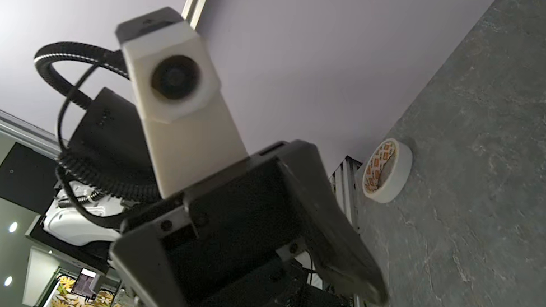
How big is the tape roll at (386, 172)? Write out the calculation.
Real span: about 9.1 cm
Edges: (372, 199), (401, 141)
Span in pixels = sqrt((401 - 372)^2 + (199 - 141)^2) = 65 px
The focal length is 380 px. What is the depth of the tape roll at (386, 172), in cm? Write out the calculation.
Depth = focal length * real span / span in pixels = 380 * 9.1 / 65 = 53.2 cm
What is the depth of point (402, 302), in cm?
44.7
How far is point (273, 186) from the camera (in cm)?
18.3
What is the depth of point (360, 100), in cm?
68.6
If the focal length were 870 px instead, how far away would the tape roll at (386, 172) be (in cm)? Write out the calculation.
Depth = focal length * real span / span in pixels = 870 * 9.1 / 65 = 121.8 cm
